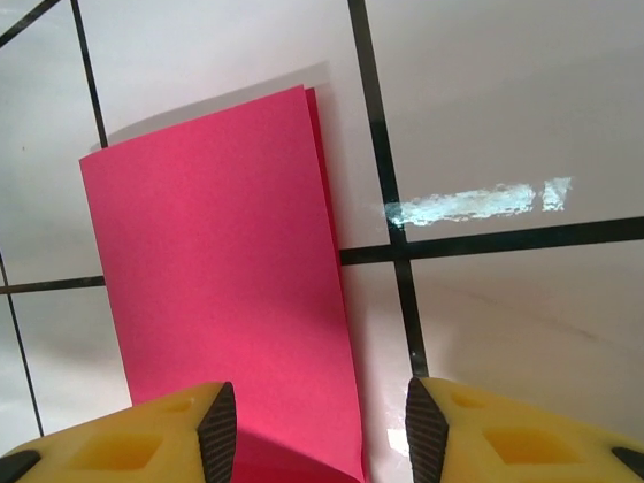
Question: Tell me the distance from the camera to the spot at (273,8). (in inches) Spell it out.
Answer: Four inches

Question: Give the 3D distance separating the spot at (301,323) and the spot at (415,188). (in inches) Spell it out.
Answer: Two inches

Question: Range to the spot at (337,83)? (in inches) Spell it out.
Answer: Four inches

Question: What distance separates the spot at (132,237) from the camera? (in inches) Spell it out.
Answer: Six inches

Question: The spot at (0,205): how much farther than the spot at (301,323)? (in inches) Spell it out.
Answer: Three inches

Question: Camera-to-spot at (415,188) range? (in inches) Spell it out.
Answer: Four inches

